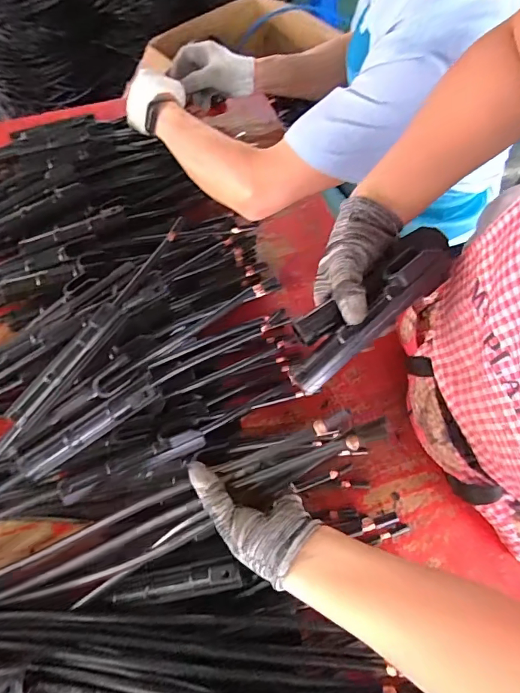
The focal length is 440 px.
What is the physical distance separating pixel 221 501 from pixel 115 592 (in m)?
0.194

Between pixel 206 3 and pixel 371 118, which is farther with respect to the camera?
pixel 206 3

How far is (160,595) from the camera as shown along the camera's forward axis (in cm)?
45.8

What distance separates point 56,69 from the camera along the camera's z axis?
129.6 centimetres

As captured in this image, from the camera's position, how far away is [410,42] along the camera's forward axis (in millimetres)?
461

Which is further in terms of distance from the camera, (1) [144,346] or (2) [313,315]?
(1) [144,346]

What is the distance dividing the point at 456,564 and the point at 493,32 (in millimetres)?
542

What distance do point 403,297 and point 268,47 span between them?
1.088 meters

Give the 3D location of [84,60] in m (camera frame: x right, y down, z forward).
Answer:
(-0.518, -0.845, 1.308)

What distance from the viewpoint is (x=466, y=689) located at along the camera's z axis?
263mm

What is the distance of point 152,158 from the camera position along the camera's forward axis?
0.725 meters

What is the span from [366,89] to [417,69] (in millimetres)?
56

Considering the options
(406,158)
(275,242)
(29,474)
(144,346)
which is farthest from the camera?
(275,242)

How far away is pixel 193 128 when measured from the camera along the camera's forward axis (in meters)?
0.614

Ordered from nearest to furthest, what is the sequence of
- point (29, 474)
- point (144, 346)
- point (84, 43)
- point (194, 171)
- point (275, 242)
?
point (29, 474)
point (144, 346)
point (194, 171)
point (275, 242)
point (84, 43)

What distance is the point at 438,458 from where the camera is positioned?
0.495 meters

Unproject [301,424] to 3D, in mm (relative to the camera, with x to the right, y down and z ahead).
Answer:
(56, 106, 599)

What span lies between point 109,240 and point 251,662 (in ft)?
1.769

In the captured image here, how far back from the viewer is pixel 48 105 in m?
1.358

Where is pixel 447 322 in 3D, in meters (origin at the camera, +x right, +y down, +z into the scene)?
(0.172, -0.022, 0.406)

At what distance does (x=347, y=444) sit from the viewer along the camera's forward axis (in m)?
0.359

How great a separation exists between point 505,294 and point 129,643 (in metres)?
0.454

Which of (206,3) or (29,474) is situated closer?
(29,474)
